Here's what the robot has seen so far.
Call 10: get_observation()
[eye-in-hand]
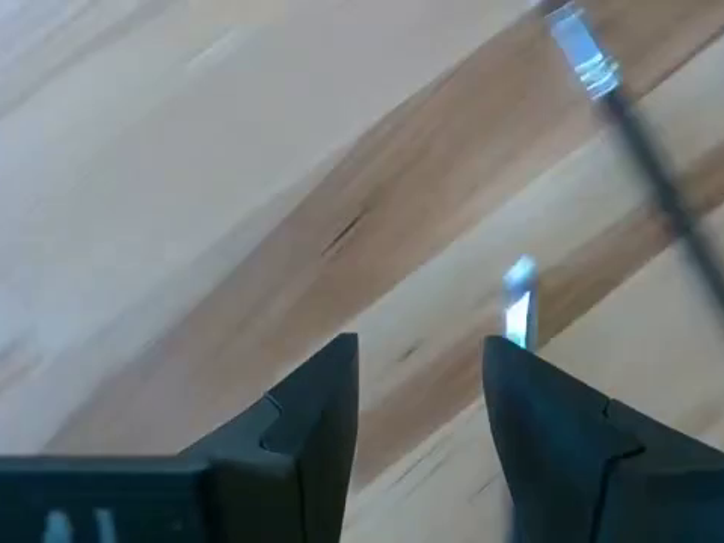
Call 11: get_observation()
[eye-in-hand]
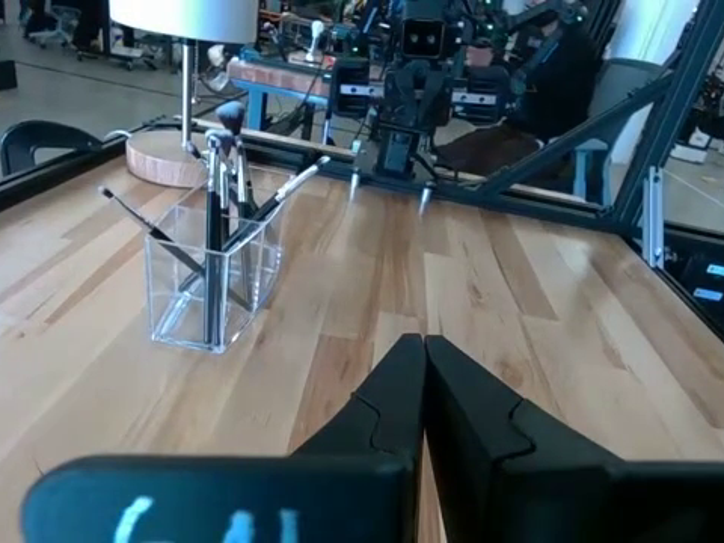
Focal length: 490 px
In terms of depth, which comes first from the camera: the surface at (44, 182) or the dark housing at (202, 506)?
dark housing at (202, 506)
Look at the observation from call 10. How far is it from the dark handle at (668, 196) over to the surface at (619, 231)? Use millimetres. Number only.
19
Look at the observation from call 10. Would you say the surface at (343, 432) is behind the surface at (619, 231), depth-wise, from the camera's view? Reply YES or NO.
NO
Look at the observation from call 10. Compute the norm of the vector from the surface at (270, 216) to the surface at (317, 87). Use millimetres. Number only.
40
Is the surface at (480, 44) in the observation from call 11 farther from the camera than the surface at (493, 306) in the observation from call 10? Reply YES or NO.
YES
